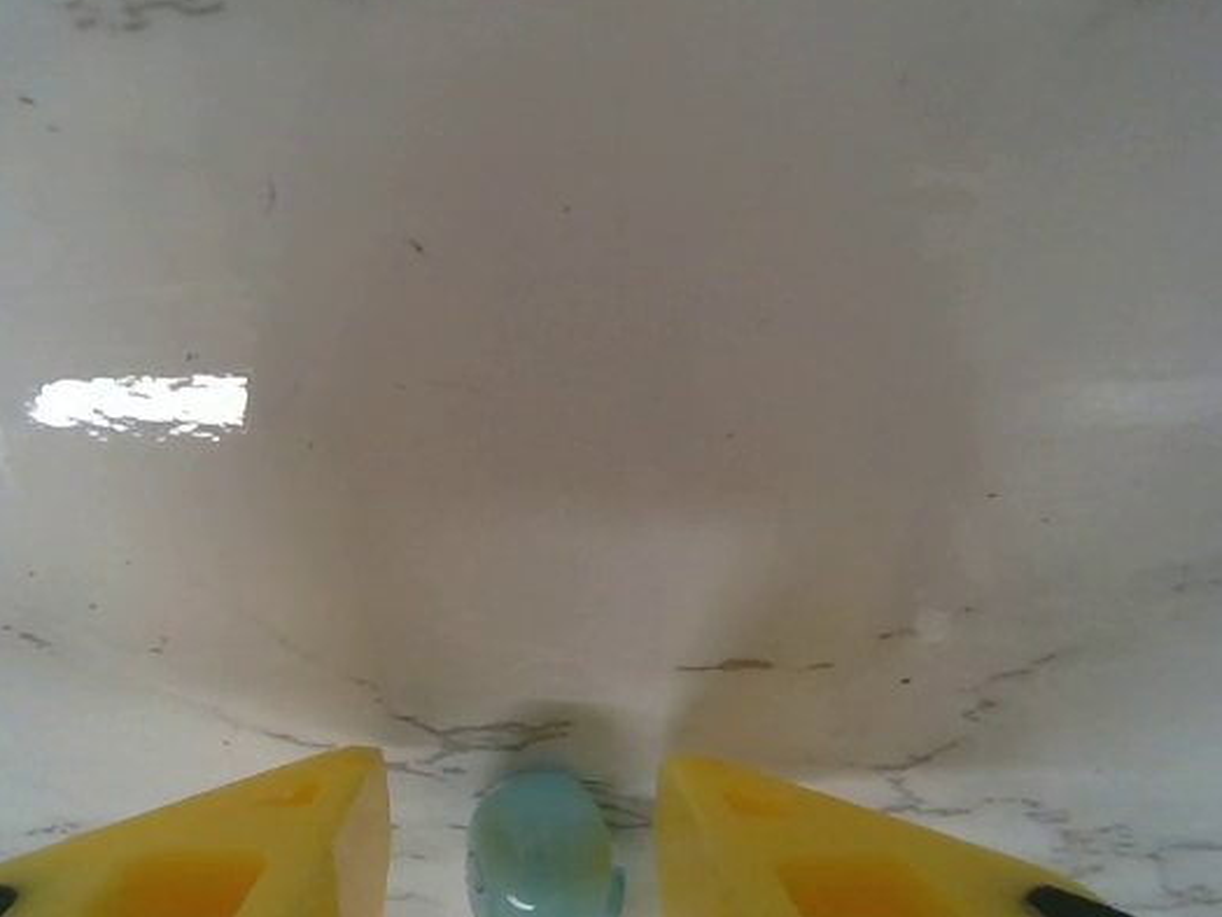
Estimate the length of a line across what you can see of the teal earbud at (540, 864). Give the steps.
Actual size ≈ 1.5 cm
Edges: (467, 889), (609, 842)
Apparent size = √((609 - 467)² + (889 - 842)²) = 150 px
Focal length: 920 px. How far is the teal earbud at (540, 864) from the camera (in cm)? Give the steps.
Distance = focal length × actual size / apparent size = 920 × 1.5 / 150 = 9.2 cm
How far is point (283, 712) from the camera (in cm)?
9.6
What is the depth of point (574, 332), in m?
0.068
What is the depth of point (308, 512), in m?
0.080
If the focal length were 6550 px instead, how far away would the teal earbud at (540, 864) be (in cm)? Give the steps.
Distance = focal length × actual size / apparent size = 6550 × 1.5 / 150 = 65.5 cm
